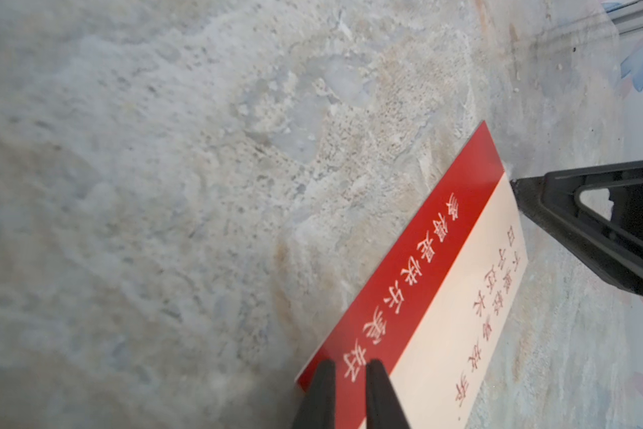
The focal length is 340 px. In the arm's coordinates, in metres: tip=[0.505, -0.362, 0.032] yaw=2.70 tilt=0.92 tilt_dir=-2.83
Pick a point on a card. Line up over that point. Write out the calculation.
Card: at (426, 315)
Going straight down, the gripper lands at: (326, 360)
Offset right in the image ≈ 0.052 m
Offset up in the image ≈ 0.004 m
Image right, in the arm's axes = (cos(yaw), sin(yaw)) = (cos(2.70), sin(2.70)) = (-0.904, 0.427)
Image up, in the arm's axes = (-sin(yaw), cos(yaw)) = (-0.427, -0.904)
Move = offset right × image right + offset up × image up = 0.052 × (-0.904, 0.427) + 0.004 × (-0.427, -0.904) = (-0.049, 0.019) m
New position = tip + move = (0.505, -0.362) + (-0.049, 0.019) = (0.456, -0.343) m
Length of the move = √((-0.049)² + 0.019²) = 0.053 m
Lined up before the move (within 0.02 m)? 0.053 ≥ 0.02, so no
